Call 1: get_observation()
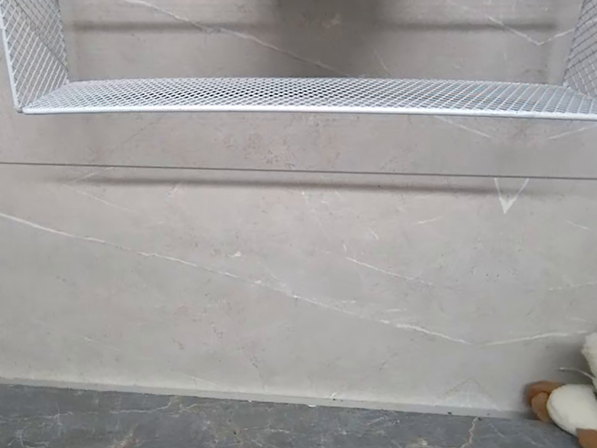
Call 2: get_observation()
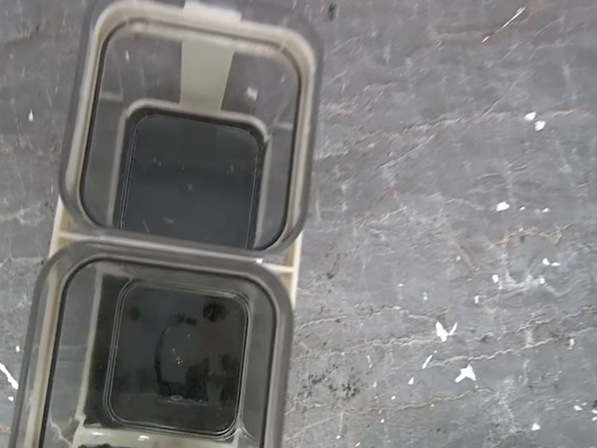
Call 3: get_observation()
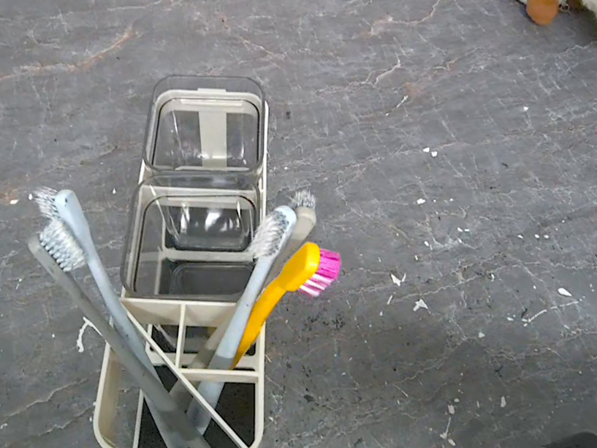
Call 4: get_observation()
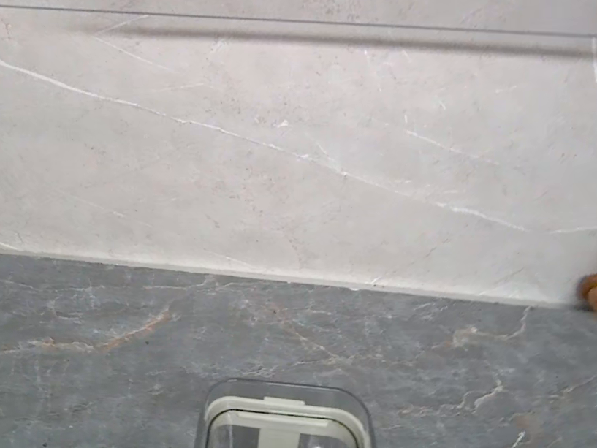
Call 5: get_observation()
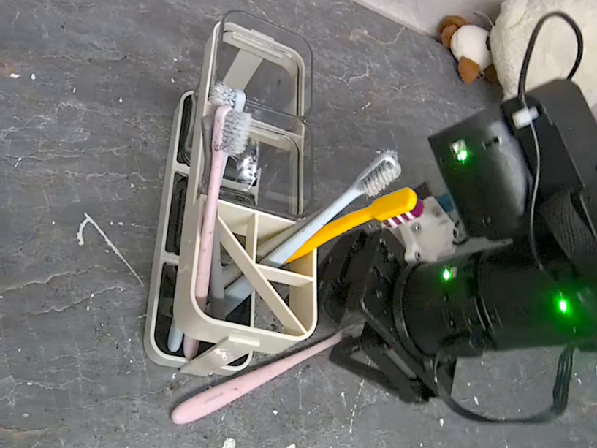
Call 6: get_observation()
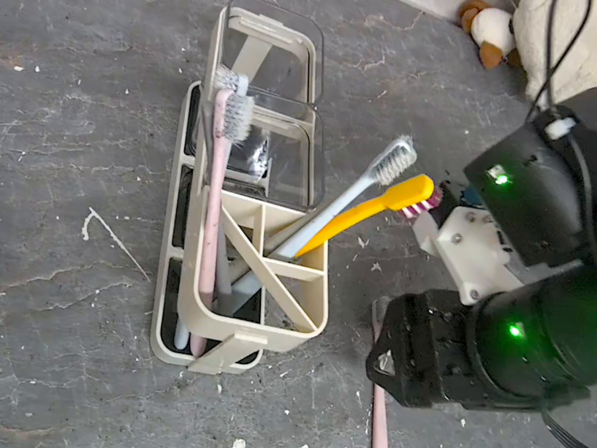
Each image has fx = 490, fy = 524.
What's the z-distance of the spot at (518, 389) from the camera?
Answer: 300 millimetres
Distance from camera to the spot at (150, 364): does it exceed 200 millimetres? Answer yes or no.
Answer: Yes
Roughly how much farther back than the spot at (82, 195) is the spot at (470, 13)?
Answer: 329 millimetres
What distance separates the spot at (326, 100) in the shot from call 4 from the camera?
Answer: 454 millimetres
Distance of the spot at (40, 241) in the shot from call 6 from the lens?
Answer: 327 millimetres
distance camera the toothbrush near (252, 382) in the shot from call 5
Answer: 374 millimetres
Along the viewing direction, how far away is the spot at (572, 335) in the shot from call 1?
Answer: 538 millimetres
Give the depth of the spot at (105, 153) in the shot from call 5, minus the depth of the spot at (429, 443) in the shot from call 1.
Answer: -83 millimetres
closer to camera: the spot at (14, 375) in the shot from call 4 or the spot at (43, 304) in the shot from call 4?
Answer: The spot at (14, 375) in the shot from call 4
